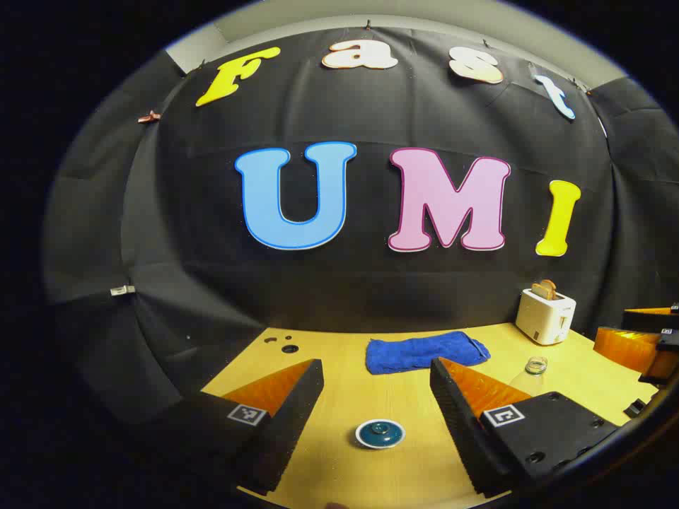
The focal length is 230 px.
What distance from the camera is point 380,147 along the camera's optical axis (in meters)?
0.525

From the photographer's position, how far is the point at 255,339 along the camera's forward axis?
2.347 ft

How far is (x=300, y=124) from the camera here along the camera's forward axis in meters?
0.533

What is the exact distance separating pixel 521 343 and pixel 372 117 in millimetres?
886

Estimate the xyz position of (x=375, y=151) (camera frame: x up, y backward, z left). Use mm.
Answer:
(305, -528, -86)

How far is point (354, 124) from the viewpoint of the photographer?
0.520 metres

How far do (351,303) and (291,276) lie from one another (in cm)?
20.0

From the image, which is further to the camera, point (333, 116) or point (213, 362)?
point (213, 362)

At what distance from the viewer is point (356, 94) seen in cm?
50.1

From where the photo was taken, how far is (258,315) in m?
0.726

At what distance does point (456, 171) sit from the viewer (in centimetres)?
50.6

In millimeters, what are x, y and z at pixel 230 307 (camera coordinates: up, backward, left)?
(-207, -717, 393)

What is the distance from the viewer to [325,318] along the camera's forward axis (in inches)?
27.59

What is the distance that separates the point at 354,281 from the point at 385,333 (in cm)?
24.5

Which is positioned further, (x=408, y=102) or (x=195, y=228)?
(x=195, y=228)

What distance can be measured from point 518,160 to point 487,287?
0.476 m

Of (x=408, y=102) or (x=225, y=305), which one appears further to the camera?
(x=225, y=305)
